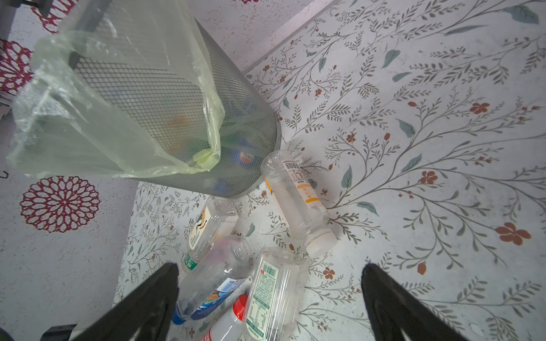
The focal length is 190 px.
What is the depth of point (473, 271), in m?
0.18
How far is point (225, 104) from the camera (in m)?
0.26
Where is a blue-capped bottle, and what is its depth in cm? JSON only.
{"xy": [220, 272], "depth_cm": 27.7}
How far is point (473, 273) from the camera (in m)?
0.18
